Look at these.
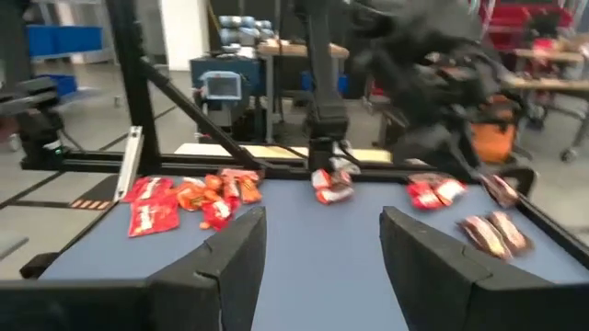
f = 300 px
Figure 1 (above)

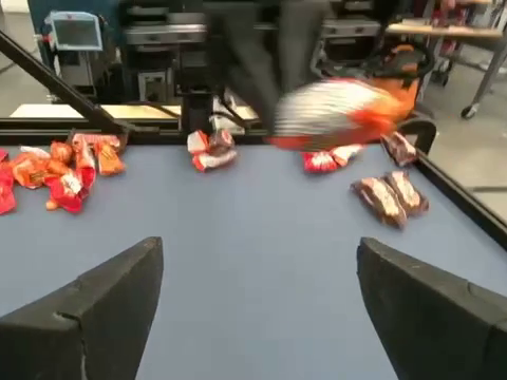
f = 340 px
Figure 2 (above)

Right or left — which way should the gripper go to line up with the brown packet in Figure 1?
Right
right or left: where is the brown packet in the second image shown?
Right
